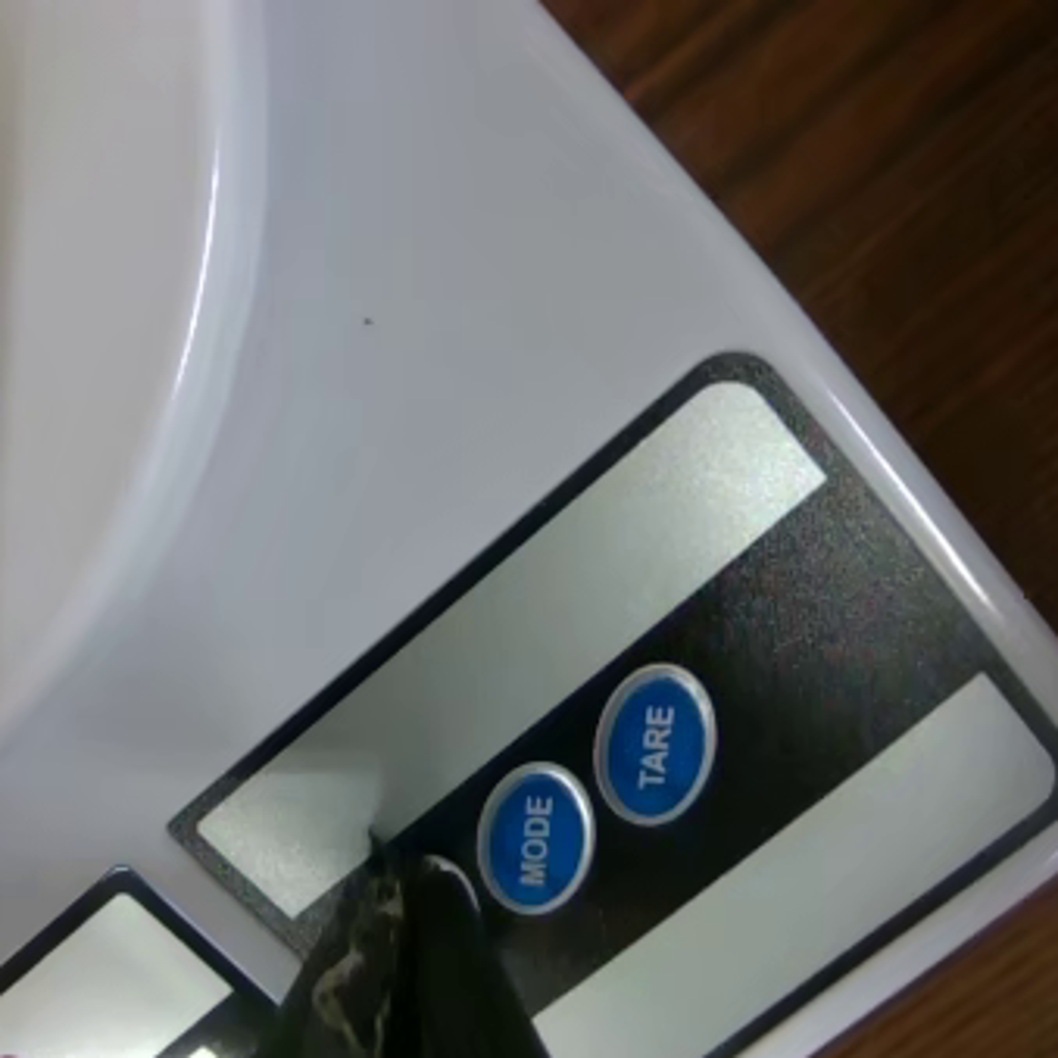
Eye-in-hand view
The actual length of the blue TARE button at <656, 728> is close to 1.6 centimetres.
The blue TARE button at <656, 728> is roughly 1.1 centimetres across.
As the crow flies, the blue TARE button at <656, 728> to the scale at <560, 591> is 1.6 centimetres.
